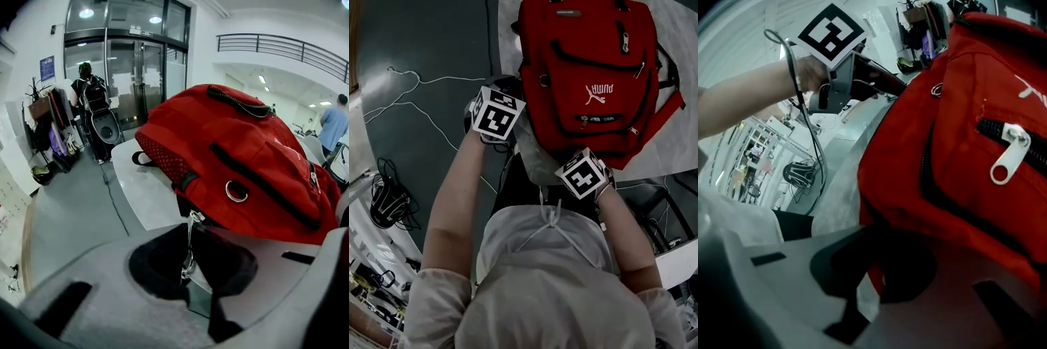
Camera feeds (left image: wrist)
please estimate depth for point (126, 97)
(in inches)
About 88.3 in

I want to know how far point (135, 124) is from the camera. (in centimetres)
About 283.6 cm

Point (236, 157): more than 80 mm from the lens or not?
Yes

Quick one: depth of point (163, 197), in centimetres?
About 14.5 cm

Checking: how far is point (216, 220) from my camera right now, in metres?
About 0.094 m

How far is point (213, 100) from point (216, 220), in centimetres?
About 13.8 cm

